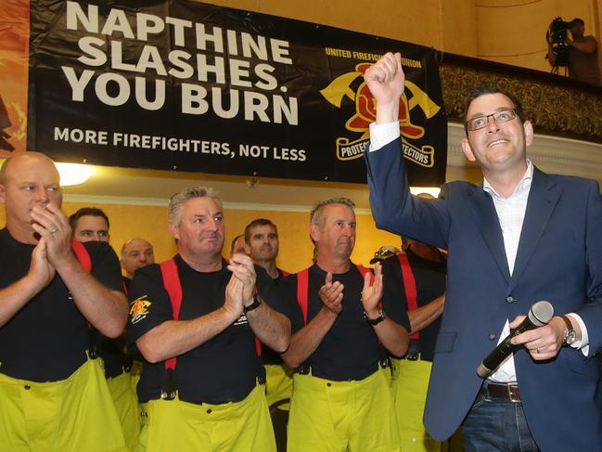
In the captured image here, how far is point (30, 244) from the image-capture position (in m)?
2.71

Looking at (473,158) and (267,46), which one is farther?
(267,46)

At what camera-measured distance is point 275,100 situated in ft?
16.7

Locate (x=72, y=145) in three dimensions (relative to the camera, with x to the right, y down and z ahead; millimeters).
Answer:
(-1641, -580, 4328)

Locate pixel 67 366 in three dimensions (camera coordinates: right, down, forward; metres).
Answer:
(-1.01, 0.61, 2.61)

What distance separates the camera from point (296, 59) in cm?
529

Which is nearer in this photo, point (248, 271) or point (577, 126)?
point (248, 271)

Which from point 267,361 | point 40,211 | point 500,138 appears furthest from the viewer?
point 267,361

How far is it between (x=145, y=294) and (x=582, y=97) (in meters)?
7.02

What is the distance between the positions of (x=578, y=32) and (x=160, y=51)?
7.23 m

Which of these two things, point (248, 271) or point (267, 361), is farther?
point (267, 361)

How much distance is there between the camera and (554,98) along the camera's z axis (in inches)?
299

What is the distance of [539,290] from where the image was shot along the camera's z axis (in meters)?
1.83

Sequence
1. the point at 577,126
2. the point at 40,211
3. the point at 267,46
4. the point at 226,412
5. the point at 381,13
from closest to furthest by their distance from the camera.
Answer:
the point at 40,211, the point at 226,412, the point at 267,46, the point at 577,126, the point at 381,13

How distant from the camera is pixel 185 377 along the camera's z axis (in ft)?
9.16

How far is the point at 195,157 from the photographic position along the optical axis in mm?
4746

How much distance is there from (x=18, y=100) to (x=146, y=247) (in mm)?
1918

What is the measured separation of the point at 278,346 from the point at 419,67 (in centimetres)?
390

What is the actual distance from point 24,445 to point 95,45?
303 centimetres

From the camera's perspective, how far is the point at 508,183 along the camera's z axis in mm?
2027

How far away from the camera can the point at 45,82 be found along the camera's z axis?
14.1 ft

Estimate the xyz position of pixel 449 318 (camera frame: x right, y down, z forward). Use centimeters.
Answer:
(49, 31, 200)

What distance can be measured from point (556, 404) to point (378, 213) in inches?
30.6
